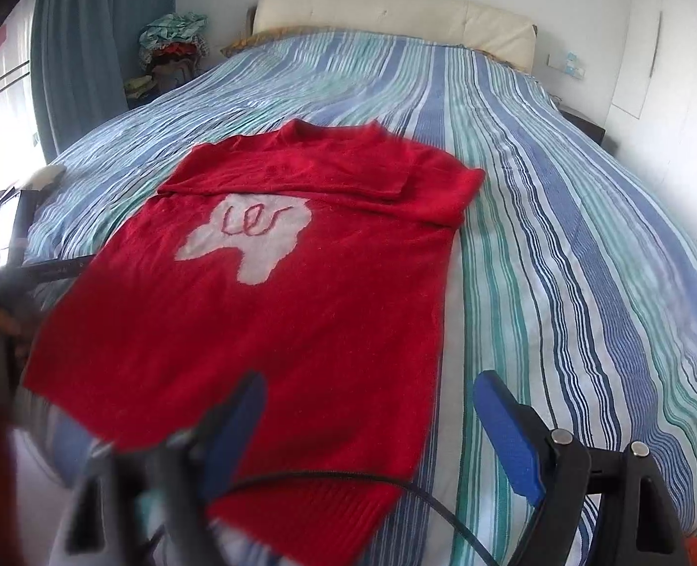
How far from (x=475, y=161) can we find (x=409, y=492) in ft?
1.493

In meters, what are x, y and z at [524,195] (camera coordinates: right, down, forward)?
(0.246, -0.126, 0.364)

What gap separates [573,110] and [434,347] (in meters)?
1.889

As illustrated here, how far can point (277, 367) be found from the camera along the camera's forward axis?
0.188 meters

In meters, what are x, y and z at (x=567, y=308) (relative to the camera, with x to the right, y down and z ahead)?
(0.201, 0.023, 0.228)

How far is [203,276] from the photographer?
246mm

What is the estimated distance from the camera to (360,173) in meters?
0.352

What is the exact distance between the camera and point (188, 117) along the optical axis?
0.673 meters

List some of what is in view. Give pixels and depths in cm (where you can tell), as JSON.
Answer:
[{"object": "black cable", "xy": [414, 492]}, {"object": "small red sweater", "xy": [285, 309], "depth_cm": 22.1}, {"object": "cream headboard", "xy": [394, 17]}]

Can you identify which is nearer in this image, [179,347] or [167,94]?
[179,347]

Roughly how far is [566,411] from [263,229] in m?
0.307

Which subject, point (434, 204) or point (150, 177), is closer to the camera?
point (434, 204)

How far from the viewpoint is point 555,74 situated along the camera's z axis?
1138mm

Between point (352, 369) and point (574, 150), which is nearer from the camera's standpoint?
point (352, 369)

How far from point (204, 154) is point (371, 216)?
30.7 cm

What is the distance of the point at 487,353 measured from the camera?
0.667ft

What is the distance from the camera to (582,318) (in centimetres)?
22.0

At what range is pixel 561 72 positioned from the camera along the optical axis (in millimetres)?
1116
